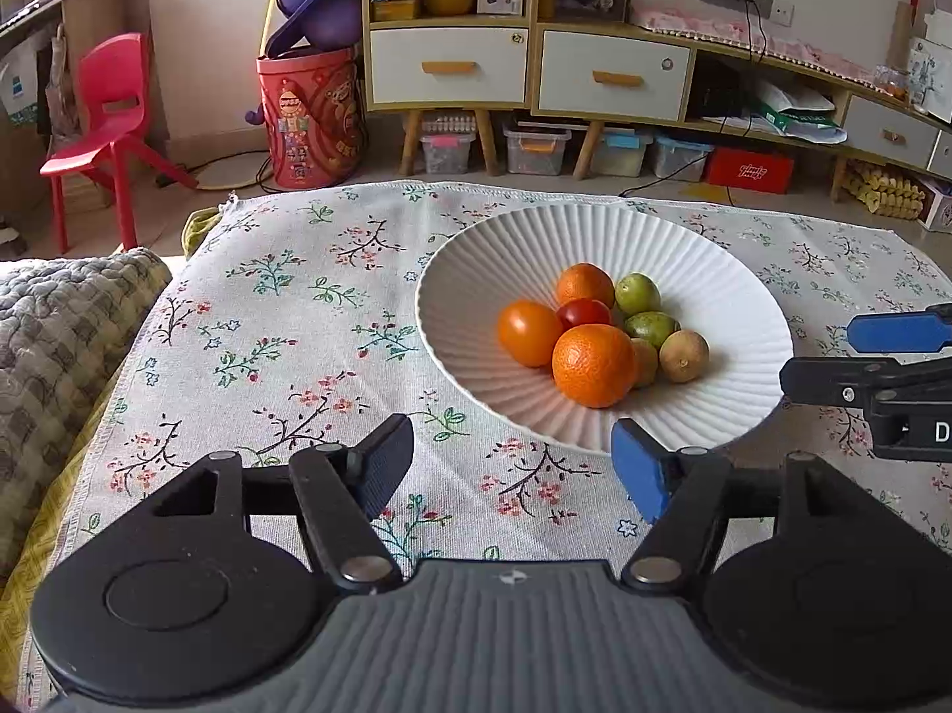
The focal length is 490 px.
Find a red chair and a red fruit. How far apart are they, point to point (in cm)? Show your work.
Red chair: at (109, 127), depth ~ 87.6 cm
Red fruit: at (585, 311), depth ~ 25.5 cm
Gap in the image plane ~ 117.9 cm
Depth gap = 87.6 - 25.5 = 62.1 cm
Total distance = sqrt(gap in the image plane**2 + depth gap**2) = sqrt(117.9**2 + 62.1**2) = 133.3 cm
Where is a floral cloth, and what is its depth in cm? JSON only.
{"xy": [297, 324], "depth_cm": 28.2}
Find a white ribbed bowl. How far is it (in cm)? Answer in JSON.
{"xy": [659, 239], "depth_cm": 32.5}
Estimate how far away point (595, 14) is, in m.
1.13
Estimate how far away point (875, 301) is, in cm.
35.9
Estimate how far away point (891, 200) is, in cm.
125.8
